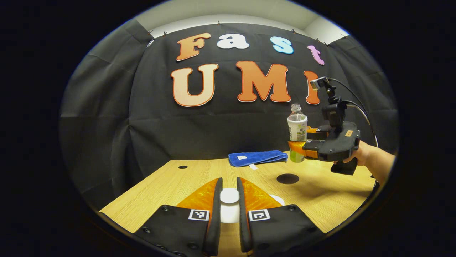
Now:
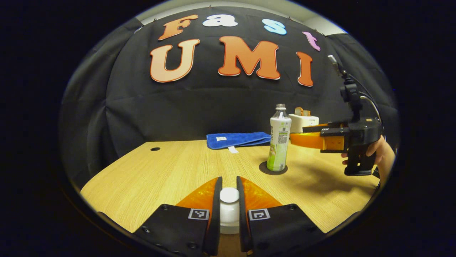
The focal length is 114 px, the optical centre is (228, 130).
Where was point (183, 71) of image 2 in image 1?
[206, 97]
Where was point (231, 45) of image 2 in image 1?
[247, 71]
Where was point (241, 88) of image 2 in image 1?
[258, 113]
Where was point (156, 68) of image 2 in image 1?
[179, 92]
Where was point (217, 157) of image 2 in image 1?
[241, 173]
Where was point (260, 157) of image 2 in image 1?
[277, 171]
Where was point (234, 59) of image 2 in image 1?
[250, 85]
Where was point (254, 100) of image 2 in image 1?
[270, 122]
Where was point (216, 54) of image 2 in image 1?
[234, 79]
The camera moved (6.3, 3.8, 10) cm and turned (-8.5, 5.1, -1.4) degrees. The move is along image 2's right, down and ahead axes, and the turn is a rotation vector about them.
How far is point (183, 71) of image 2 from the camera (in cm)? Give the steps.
Match in image 1: (206, 97)
Lens distortion: too large to triangulate
Depth ≈ 53.7 cm
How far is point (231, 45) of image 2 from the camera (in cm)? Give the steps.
Match in image 1: (247, 71)
Lens distortion: too large to triangulate
Depth ≈ 49.8 cm
